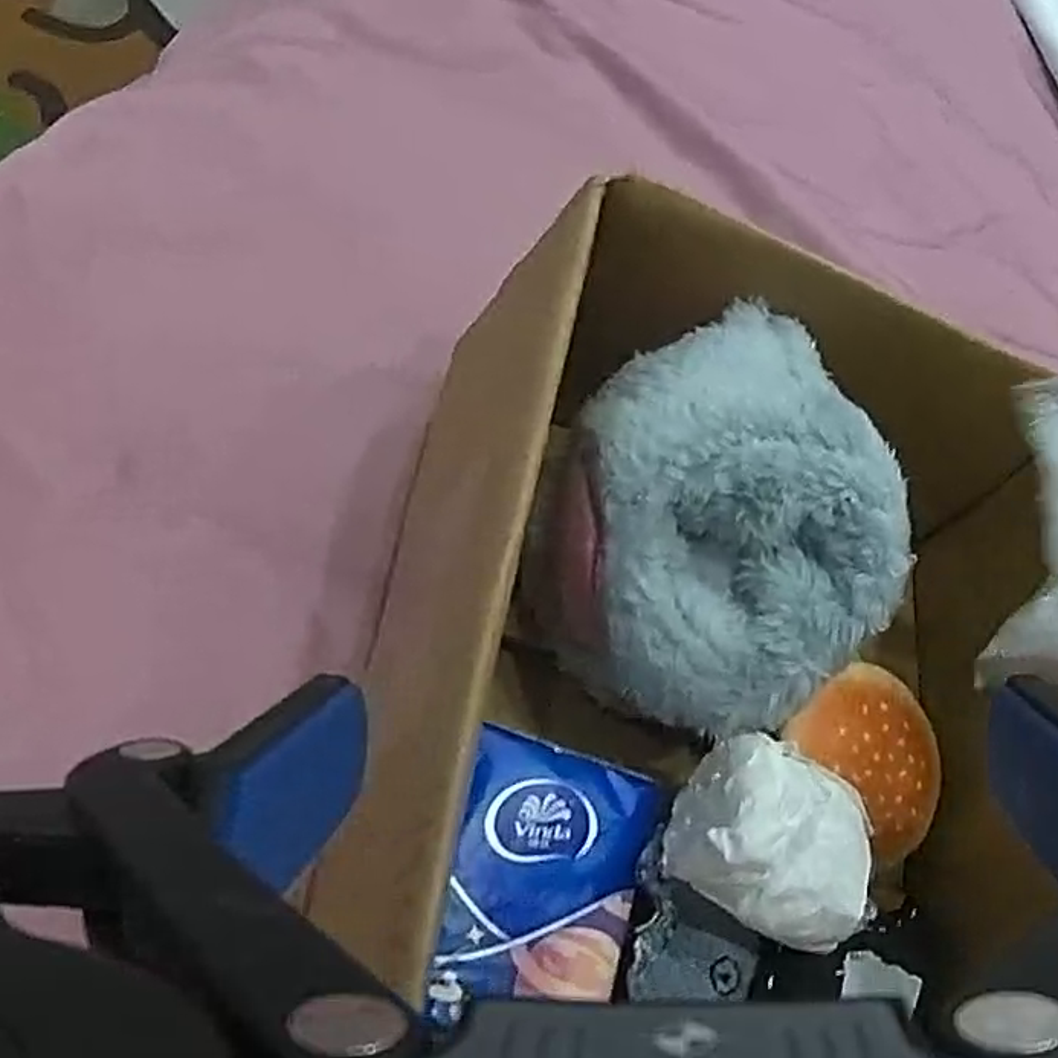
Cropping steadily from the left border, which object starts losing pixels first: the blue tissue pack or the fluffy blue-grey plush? the blue tissue pack
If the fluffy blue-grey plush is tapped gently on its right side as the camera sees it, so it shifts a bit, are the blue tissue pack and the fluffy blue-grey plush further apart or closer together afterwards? closer together
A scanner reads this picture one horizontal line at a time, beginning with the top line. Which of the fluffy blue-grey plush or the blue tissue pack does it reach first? the fluffy blue-grey plush
